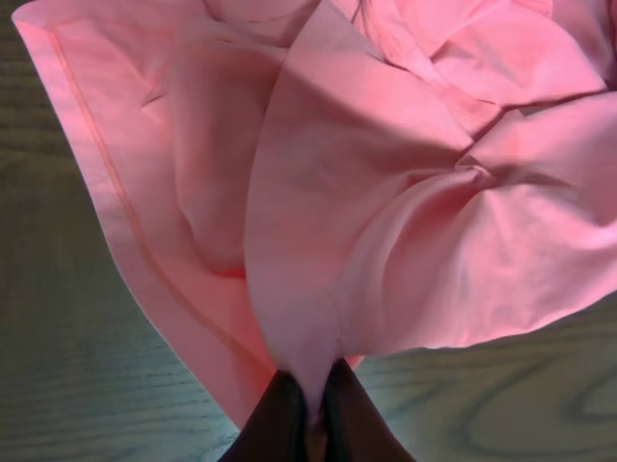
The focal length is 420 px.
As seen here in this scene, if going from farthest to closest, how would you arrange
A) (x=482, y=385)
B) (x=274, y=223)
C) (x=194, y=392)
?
(x=482, y=385) > (x=194, y=392) > (x=274, y=223)

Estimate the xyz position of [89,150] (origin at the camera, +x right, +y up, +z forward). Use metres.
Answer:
(-0.135, 0.049, 0.258)

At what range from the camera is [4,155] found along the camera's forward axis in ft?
0.84

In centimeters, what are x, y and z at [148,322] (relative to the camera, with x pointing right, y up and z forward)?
(-10.3, -5.9, 27.1)

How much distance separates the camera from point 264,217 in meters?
0.25

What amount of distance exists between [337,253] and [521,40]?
0.20 m

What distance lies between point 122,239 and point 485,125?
0.26 meters

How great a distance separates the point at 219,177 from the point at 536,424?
0.981ft

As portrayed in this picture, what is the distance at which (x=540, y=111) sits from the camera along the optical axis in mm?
290

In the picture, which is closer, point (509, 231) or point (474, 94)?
point (509, 231)

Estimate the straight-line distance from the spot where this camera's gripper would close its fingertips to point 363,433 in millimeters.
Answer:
34

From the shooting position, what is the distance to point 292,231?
25.3 cm

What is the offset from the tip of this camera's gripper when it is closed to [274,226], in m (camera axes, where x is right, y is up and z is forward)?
(-0.021, 0.037, 0.157)

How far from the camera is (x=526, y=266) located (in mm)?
268

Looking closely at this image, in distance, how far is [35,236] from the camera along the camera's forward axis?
0.26 meters

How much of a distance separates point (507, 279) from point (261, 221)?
16.3 cm

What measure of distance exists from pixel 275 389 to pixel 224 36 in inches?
9.58

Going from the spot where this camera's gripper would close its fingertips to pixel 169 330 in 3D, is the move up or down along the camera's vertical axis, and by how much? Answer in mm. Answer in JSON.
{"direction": "down", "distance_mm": 29}

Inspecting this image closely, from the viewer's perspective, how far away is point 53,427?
0.864ft

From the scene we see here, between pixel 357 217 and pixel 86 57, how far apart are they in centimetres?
19.4

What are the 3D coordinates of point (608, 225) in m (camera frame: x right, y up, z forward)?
(0.190, 0.004, 0.259)

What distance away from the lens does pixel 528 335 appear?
31.2cm

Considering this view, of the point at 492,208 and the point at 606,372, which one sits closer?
the point at 492,208

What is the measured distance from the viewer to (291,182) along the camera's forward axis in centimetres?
25.8

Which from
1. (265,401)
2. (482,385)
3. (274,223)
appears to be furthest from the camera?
(482,385)

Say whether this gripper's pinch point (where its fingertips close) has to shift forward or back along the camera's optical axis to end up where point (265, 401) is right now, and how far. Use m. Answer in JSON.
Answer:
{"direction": "back", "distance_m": 0.022}
